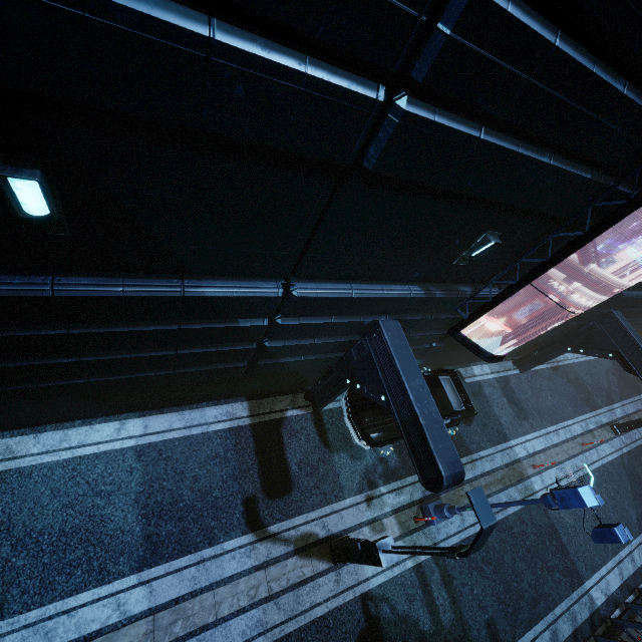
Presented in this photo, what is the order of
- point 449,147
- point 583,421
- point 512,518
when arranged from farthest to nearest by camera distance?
1. point 583,421
2. point 512,518
3. point 449,147

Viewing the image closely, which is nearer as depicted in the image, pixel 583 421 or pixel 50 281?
pixel 50 281

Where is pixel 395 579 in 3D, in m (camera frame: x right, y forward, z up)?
(2.15, 9.23, -7.42)

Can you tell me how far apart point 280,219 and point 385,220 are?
1.63m

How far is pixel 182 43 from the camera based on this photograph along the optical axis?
2.28 m

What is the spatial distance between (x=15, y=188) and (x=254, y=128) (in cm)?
219

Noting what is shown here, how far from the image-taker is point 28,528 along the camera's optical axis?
6.91 m

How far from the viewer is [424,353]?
433 inches

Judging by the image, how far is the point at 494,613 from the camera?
9.81m

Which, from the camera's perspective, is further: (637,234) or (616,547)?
(616,547)

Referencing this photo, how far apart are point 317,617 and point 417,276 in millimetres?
8733

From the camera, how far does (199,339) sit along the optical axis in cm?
593

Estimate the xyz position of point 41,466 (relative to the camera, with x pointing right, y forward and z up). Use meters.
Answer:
(-6.53, 7.50, -3.41)

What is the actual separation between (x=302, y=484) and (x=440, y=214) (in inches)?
328

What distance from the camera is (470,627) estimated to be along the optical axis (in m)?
9.34

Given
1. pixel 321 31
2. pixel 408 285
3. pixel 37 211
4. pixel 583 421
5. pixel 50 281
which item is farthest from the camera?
pixel 583 421

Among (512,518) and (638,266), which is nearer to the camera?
(638,266)

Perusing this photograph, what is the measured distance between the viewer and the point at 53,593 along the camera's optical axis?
6566 mm

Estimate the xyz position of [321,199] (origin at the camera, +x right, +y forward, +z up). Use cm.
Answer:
(1, 414, 157)

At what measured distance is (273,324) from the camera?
6.42 meters

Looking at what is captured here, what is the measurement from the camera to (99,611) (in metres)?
6.68

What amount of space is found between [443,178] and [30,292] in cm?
531

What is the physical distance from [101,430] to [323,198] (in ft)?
27.4
